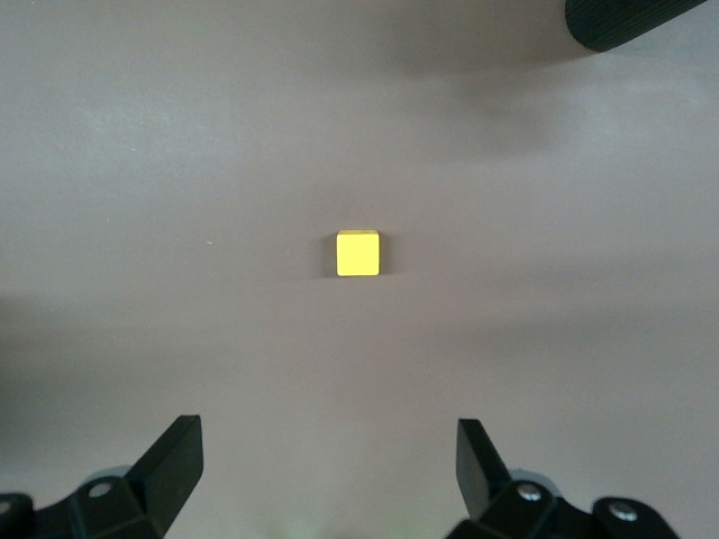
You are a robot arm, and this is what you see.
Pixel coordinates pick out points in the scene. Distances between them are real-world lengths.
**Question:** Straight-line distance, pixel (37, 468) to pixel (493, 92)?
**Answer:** My estimate is 81.5 centimeters.

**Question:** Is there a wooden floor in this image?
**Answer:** No.

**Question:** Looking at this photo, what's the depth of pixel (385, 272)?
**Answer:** Depth: 56.8 centimeters.

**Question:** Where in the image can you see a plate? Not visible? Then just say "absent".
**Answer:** absent

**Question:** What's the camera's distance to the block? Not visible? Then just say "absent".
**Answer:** Maybe 51.5 centimeters.

